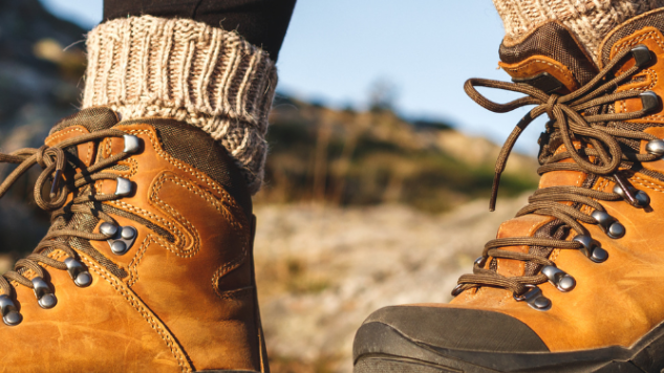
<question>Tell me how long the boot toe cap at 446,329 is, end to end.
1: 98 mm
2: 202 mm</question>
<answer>1: 98 mm</answer>
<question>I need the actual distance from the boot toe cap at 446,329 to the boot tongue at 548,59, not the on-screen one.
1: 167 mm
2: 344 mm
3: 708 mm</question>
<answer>1: 167 mm</answer>
